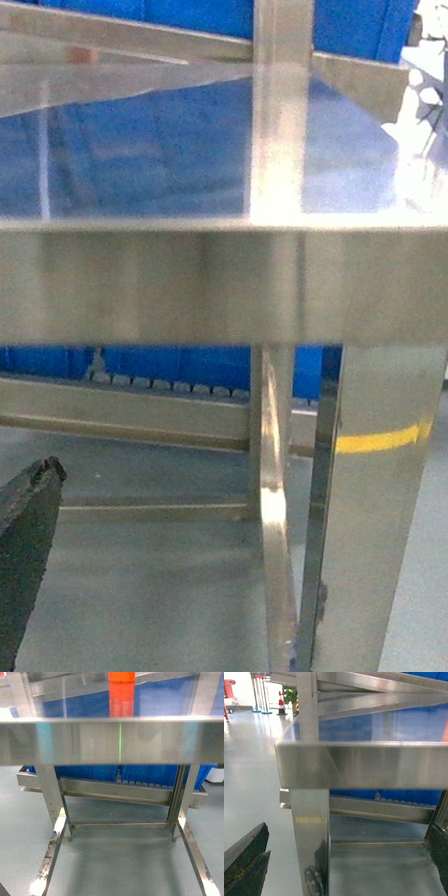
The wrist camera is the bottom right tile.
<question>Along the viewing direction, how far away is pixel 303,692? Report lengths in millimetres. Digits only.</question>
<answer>637</answer>
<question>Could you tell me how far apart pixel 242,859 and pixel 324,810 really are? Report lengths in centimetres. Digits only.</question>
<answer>13</answer>
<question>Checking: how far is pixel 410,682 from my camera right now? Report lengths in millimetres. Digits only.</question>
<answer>681</answer>
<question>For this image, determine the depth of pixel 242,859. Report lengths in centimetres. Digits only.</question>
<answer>7</answer>
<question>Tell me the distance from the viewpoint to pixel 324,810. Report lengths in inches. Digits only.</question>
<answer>8</answer>
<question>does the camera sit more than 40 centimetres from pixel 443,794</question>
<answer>yes</answer>
